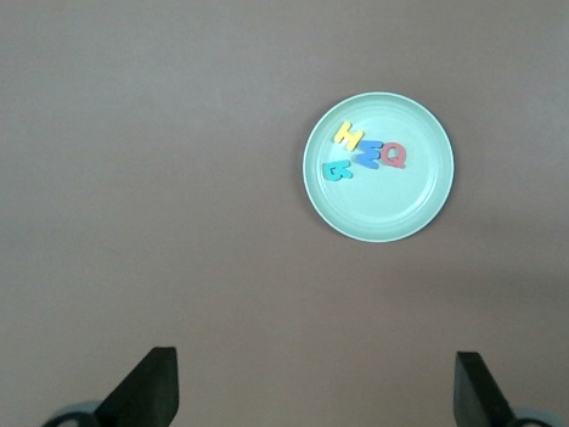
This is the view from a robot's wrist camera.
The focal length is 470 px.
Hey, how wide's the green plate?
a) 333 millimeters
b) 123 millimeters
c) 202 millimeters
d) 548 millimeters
c) 202 millimeters
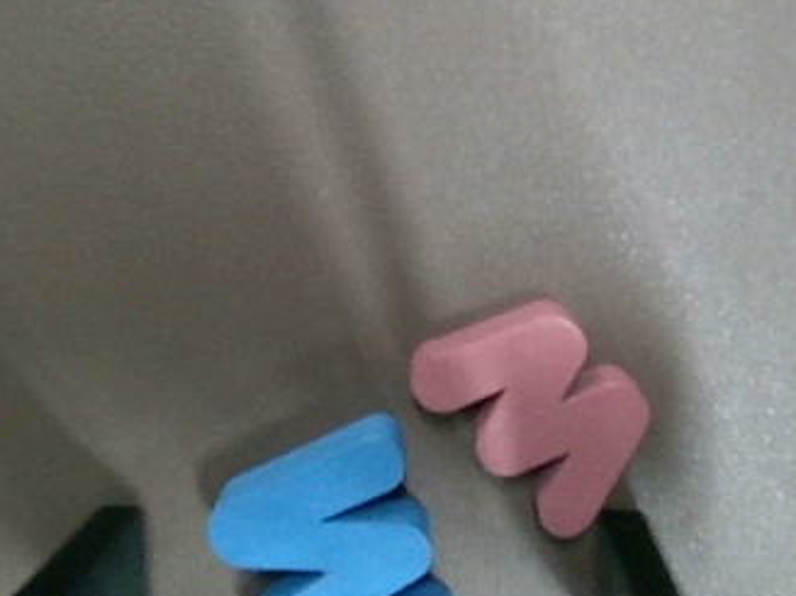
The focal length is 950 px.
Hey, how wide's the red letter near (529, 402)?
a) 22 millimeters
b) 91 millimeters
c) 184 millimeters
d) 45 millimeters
a) 22 millimeters
